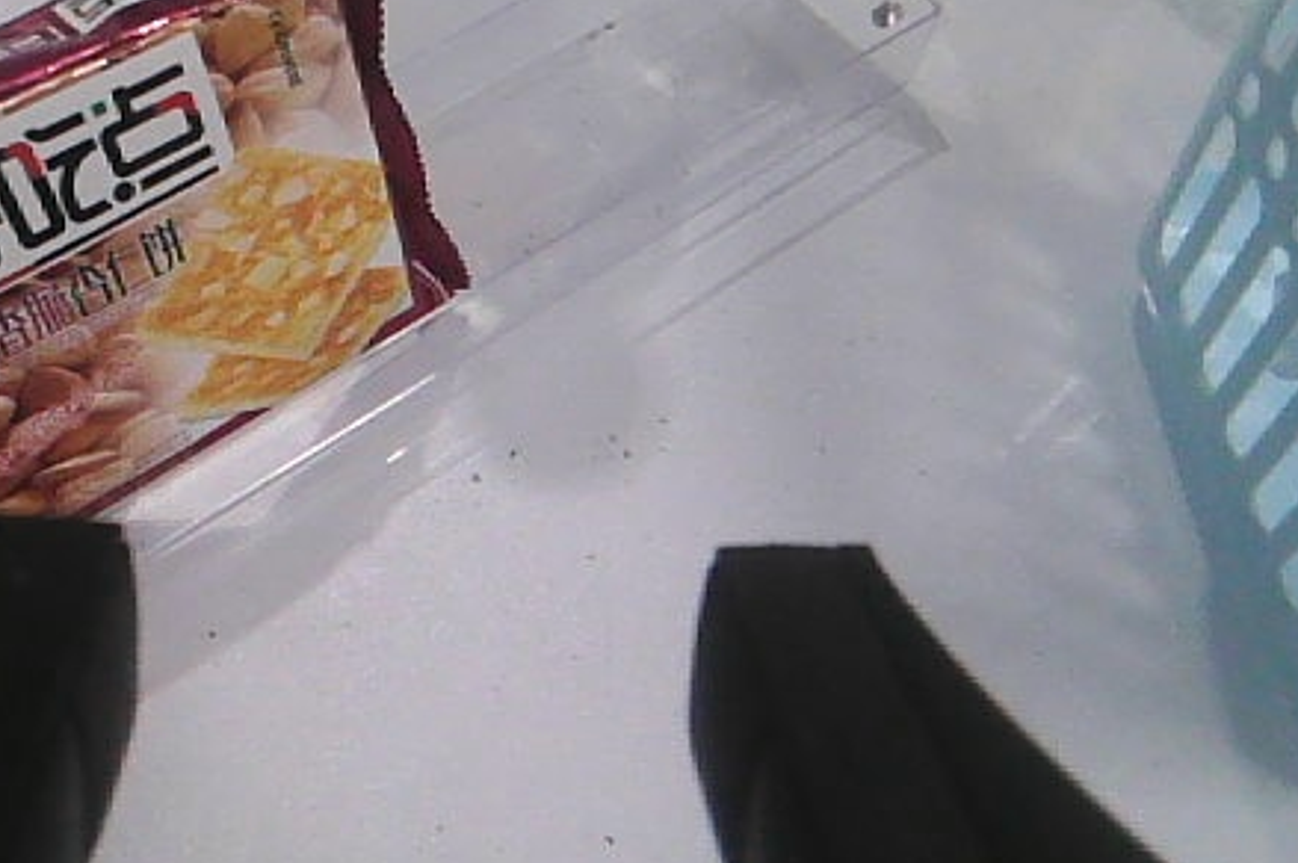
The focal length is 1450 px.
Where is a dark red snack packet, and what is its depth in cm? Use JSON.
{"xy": [122, 220], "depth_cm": 31.3}
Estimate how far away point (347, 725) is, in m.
0.345
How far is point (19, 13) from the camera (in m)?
0.310
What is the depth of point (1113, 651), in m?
0.358
